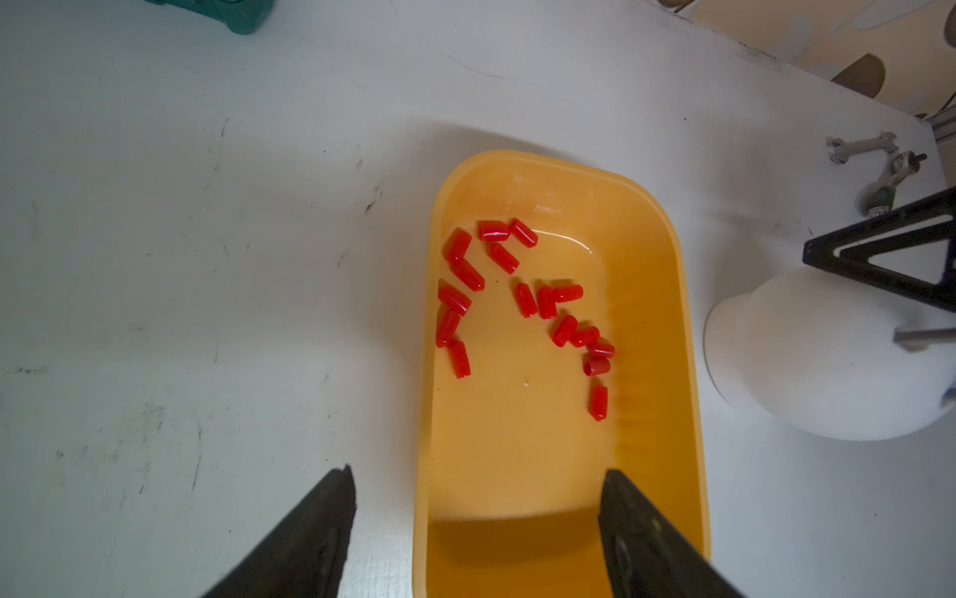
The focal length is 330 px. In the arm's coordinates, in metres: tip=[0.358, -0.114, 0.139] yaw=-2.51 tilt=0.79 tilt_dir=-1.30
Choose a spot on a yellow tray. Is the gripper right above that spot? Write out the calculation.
Yellow tray: pixel (516, 453)
Spot straight below the gripper: (411, 434)
Offset right in the picture ≈ 0.070 m
Offset up in the picture ≈ -0.014 m
Picture right, in the arm's axes = (cos(yaw), sin(yaw)) = (cos(-2.51), sin(-2.51)) = (-0.807, -0.590)
Picture up, in the arm's axes = (-sin(yaw), cos(yaw)) = (0.590, -0.807)
Move = offset right · picture right + offset up · picture up = 0.070 · (-0.807, -0.590) + (-0.014) · (0.590, -0.807) = (-0.065, -0.030) m
New position = tip + move = (0.358, -0.114) + (-0.065, -0.030) = (0.293, -0.144) m
Length of the move = √((-0.065)² + (-0.030)²) = 0.072 m
Lined up (within 0.02 m)? 0.072 ≥ 0.02, so no
